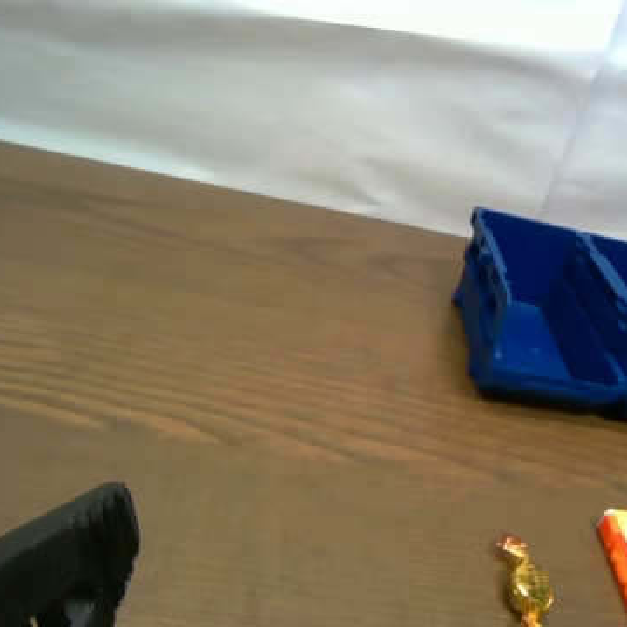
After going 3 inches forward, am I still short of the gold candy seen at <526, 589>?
yes
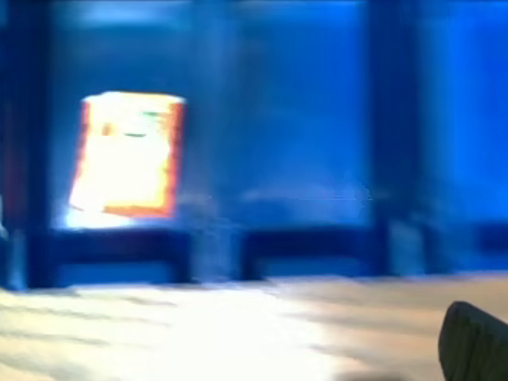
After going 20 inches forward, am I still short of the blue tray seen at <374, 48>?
no
